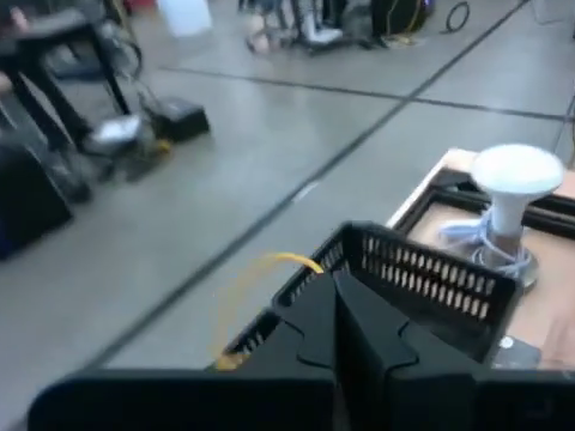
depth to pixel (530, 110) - 264.4cm.
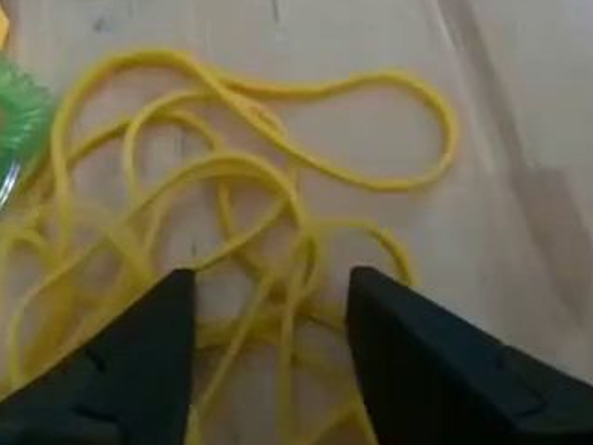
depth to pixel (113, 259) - 11.1cm.
